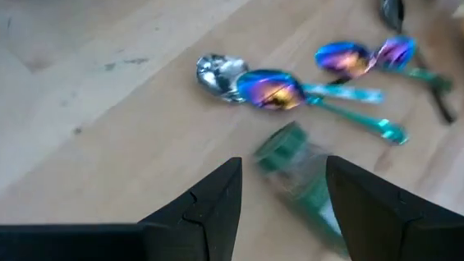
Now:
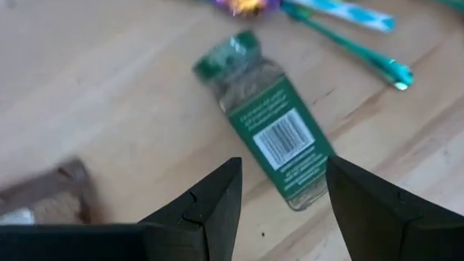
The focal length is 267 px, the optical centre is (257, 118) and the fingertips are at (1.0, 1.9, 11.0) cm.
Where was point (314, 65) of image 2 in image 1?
[335, 139]
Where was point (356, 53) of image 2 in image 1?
[364, 123]
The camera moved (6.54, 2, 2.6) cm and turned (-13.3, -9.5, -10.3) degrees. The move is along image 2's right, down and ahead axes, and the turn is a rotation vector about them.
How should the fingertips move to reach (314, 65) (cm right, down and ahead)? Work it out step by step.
Same point in image 1: (335, 139)
Lens distortion: small
Without the rotation = (335, 139) rotated by (13.3, 9.5, 10.3) degrees = (386, 95)
Disparity in x = 386 - 314 = 72 px
Pixels from centre = 386 - 257 = 129 px
Depth = (focal length × move right - pixels from centre × move ahead) / disparity = (267 × 6.54 - 129 × 2.6) / 72 = (1746.18 - 335.4) / 72 = 1410.78 / 72 = 19.6 cm
Right of the camera = (x - centre x) × depth / focal length = (314 - 257) × 19.6 / 267 = 4.2 cm
Down from the camera = (y - centre y) × depth / focal length = (65 - 118) × 19.6 / 267 = -3.9 cm
Offset = (right, down, depth) - fingertips = (4.2, -3.9, 19.6) - (1.0, 1.9, 11.0) = (3.2, -5.8, 8.6) cm
Between the fingers? no
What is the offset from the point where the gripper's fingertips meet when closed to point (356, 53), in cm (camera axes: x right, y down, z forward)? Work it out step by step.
Same point in image 1: (364, 123)
Lens distortion: small
Without the rotation = (364, 123) rotated by (13.3, 9.5, 10.3) degrees = (425, 84)
Disparity in x = 425 - 356 = 69 px
Pixels from centre = 425 - 257 = 168 px
Depth = (focal length × move right - pixels from centre × move ahead) / disparity = (267 × 6.54 - 168 × 2.6) / 69 = (1746.18 - 436.8) / 69 = 1309.38 / 69 = 19.0 cm
Right of the camera = (x - centre x) × depth / focal length = (356 - 257) × 19.0 / 267 = 7.0 cm
Down from the camera = (y - centre y) × depth / focal length = (53 - 118) × 19.0 / 267 = -4.6 cm
Offset = (right, down, depth) - fingertips = (7.0, -4.6, 19.0) - (1.0, 1.9, 11.0) = (6.0, -6.5, 8.0) cm
Between the fingers? no
